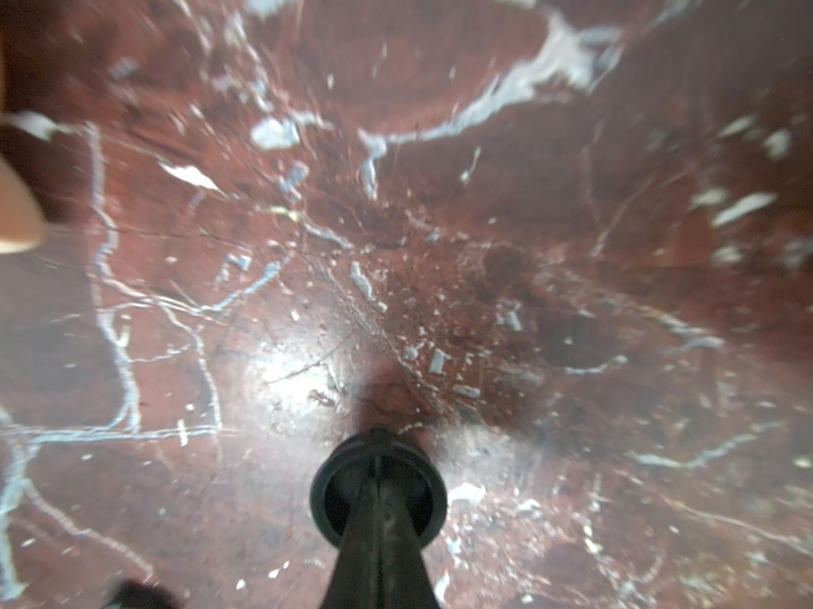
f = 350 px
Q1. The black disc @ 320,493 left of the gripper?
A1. Yes.

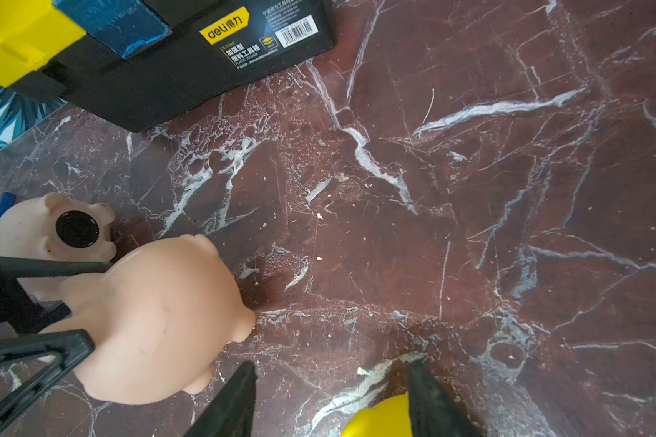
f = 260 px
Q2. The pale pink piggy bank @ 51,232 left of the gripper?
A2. Yes.

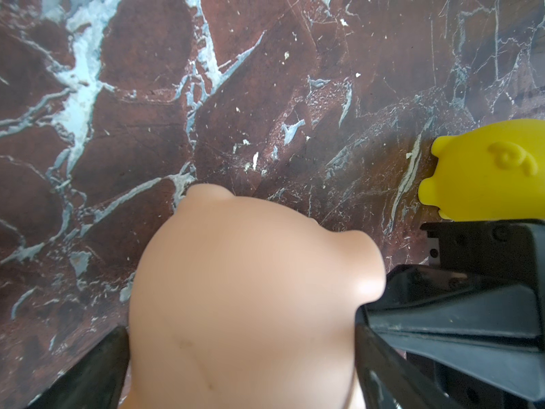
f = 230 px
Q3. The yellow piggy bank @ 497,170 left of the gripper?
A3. No.

